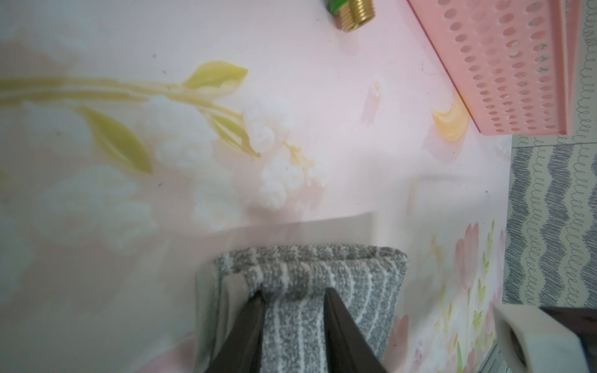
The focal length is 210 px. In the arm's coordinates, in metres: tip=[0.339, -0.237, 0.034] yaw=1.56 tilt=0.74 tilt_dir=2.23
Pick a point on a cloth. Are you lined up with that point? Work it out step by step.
Cloth: pixel (291, 272)
Spot straight below the gripper: (290, 296)
Error right in the image ≈ 0.001 m
Error up in the image ≈ 0.010 m
Image right, in the arm's axes = (cos(yaw), sin(yaw)) = (cos(1.56), sin(1.56)) = (0.011, 1.000)
Image up, in the arm's axes = (-sin(yaw), cos(yaw)) = (-1.000, 0.011)
Move = error right × image right + error up × image up = 0.001 × (0.011, 1.000) + 0.010 × (-1.000, 0.011) = (-0.010, 0.001) m
New position = tip + move = (0.339, -0.237) + (-0.010, 0.001) = (0.329, -0.236) m
Length of the move = √((-0.010)² + 0.001²) = 0.010 m
Lined up (within 0.02 m)? 0.010 < 0.02, so yes
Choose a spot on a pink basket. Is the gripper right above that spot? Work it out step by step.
Pink basket: pixel (504, 44)
Spot straight below the gripper: (290, 296)
Error right in the image ≈ 0.211 m
Error up in the image ≈ 0.162 m
Image right, in the arm's axes = (cos(yaw), sin(yaw)) = (cos(1.56), sin(1.56)) = (0.011, 1.000)
Image up, in the arm's axes = (-sin(yaw), cos(yaw)) = (-1.000, 0.011)
Move = error right × image right + error up × image up = 0.211 × (0.011, 1.000) + 0.162 × (-1.000, 0.011) = (-0.160, 0.213) m
New position = tip + move = (0.339, -0.237) + (-0.160, 0.213) = (0.179, -0.024) m
Length of the move = √((-0.160)² + 0.213²) = 0.266 m
Lined up (within 0.02 m)? 0.266 ≥ 0.02, so no
